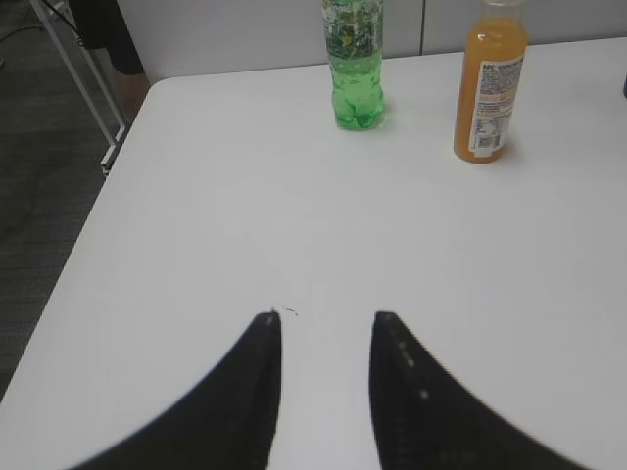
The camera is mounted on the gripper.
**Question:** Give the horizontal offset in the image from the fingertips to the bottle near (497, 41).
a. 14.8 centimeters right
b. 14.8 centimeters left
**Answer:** a. 14.8 centimeters right

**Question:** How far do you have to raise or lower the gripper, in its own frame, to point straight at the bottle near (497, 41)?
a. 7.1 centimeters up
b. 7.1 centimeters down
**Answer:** a. 7.1 centimeters up

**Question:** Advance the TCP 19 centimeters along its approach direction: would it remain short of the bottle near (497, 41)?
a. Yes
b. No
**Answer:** a. Yes

